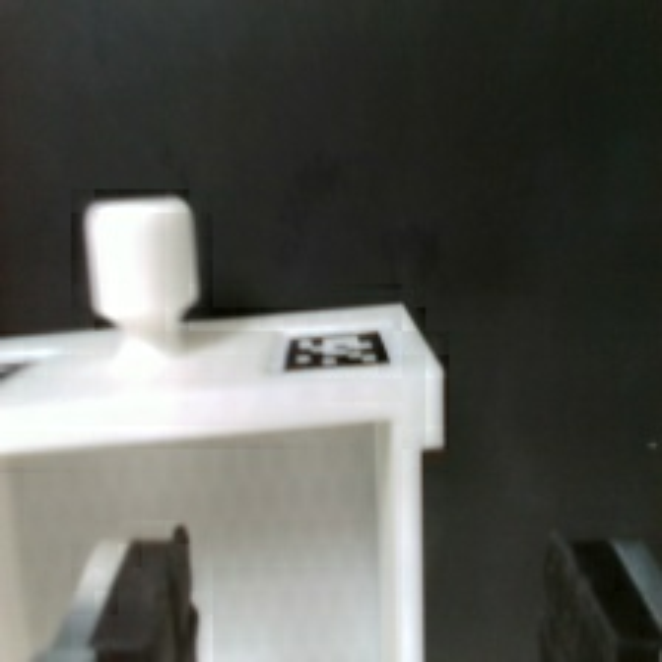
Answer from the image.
- Has point [338, 140] got more than 20 cm of space between it and the camera? True or false?
= false
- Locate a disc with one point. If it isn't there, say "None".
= None
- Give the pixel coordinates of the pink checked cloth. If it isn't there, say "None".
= None
- How much distance separates the camera from point [220, 69] (centimetres)? A rough figure will do. Just the number.
= 11
- Where in the image do you see a tag, and how far from the camera (in centimetres)? If it isn't there, say "None".
= [341, 350], 9 cm
